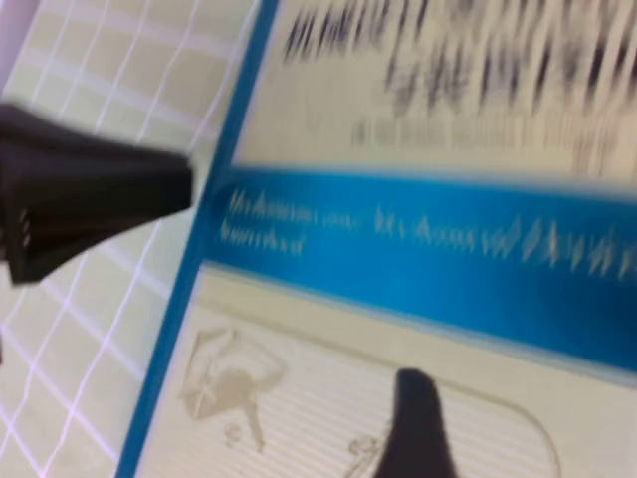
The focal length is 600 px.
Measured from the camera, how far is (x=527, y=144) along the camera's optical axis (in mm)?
185

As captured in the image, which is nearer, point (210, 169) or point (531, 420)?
point (531, 420)

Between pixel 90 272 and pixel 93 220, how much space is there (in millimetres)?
119

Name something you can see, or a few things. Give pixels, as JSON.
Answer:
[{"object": "cover", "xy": [419, 130]}]

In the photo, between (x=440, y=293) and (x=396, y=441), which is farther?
(x=440, y=293)

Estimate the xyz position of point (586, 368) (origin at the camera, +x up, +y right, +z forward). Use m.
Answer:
(-0.031, 0.072, 0.162)

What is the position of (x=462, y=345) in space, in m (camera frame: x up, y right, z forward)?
(-0.028, 0.045, 0.184)

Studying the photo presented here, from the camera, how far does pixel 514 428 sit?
170mm

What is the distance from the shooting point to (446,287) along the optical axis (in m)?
0.191

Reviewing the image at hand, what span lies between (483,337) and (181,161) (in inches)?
5.47

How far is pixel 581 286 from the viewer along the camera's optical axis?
6.56 inches

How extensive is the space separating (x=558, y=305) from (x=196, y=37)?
248 millimetres

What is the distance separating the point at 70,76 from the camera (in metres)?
0.410

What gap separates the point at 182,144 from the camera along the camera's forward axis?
322 mm

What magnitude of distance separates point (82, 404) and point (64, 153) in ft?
0.513

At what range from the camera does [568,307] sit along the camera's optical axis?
0.167 m

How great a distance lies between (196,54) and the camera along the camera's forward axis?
0.330 meters

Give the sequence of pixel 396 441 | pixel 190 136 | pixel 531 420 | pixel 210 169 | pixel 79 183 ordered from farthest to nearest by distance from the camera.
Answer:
pixel 190 136 > pixel 210 169 > pixel 79 183 > pixel 531 420 > pixel 396 441
